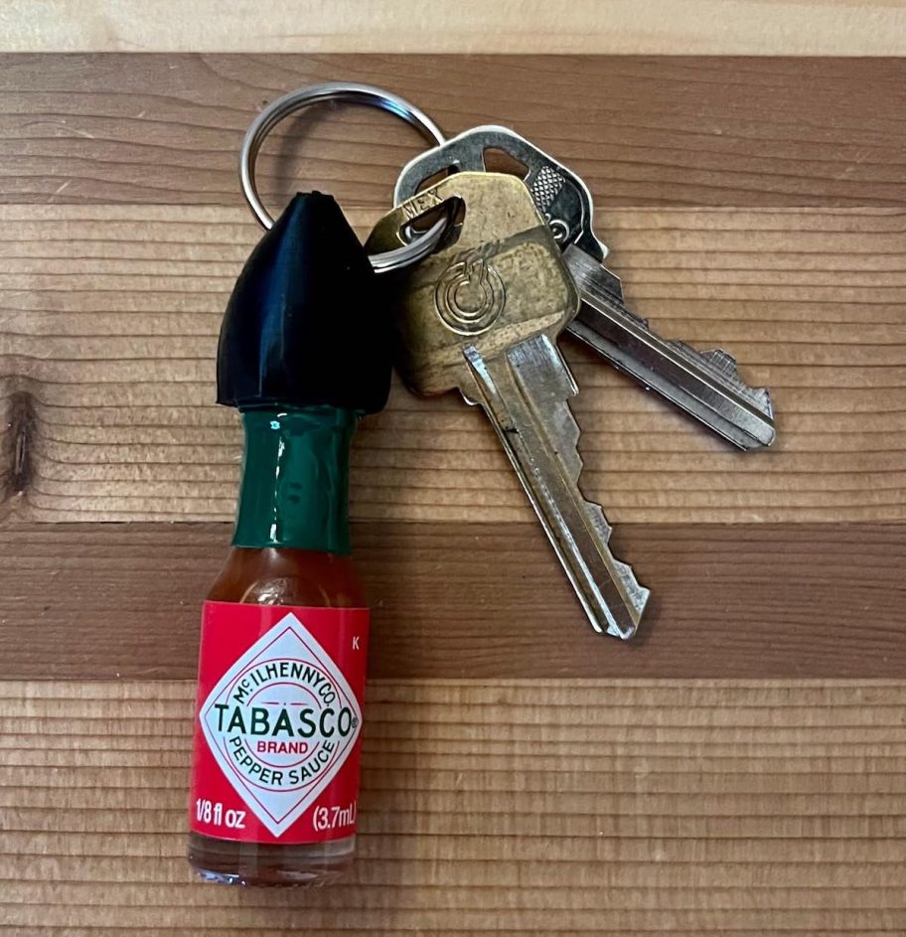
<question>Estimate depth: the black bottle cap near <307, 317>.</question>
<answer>17.0 cm</answer>
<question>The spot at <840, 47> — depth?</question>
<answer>19.9 cm</answer>
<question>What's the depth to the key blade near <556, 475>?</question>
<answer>18.6 cm</answer>
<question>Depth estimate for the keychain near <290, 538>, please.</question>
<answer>17.0 cm</answer>
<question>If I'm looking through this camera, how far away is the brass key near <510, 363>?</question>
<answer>18.7 cm</answer>
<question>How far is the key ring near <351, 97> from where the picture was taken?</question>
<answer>19.4 cm</answer>
